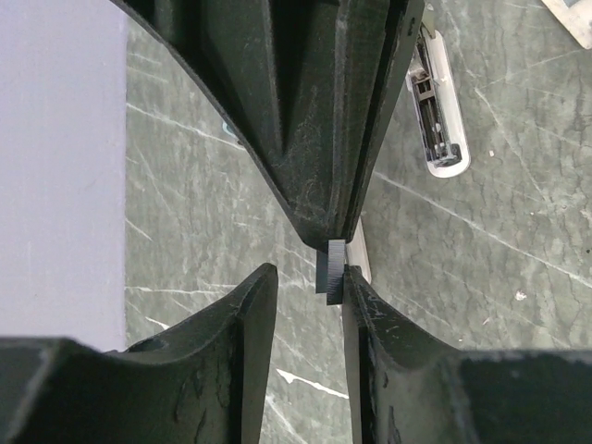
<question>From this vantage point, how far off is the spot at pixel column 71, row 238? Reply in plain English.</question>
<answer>I'd estimate 51 centimetres.</answer>
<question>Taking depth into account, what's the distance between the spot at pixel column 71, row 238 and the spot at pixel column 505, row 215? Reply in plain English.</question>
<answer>Straight line: 49 centimetres.</answer>
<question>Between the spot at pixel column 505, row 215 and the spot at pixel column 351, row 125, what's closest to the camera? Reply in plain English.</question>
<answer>It looks like the spot at pixel column 351, row 125 is nearer.</answer>
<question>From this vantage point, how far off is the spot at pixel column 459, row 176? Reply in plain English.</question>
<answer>I'd estimate 28 centimetres.</answer>
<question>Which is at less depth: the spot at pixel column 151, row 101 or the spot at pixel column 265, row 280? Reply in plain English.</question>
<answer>Looks like the spot at pixel column 265, row 280.</answer>
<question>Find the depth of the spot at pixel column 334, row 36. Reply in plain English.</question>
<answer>It's 10 centimetres away.</answer>
